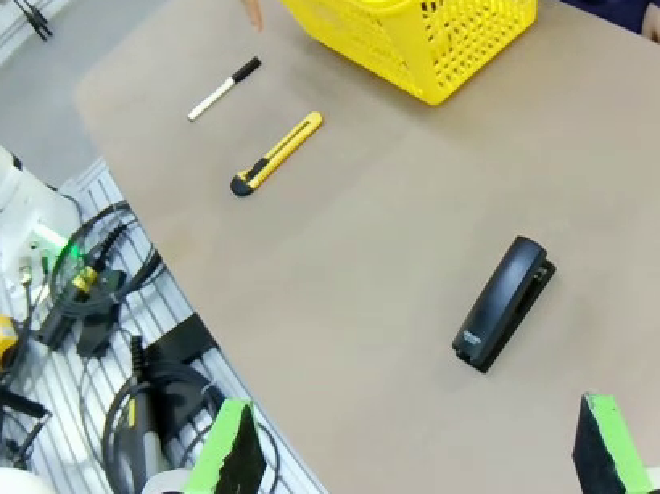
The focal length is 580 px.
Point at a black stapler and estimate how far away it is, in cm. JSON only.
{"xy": [525, 271], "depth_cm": 48.3}
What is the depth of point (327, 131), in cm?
71.2
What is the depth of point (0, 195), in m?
0.834
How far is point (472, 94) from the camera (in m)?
0.675
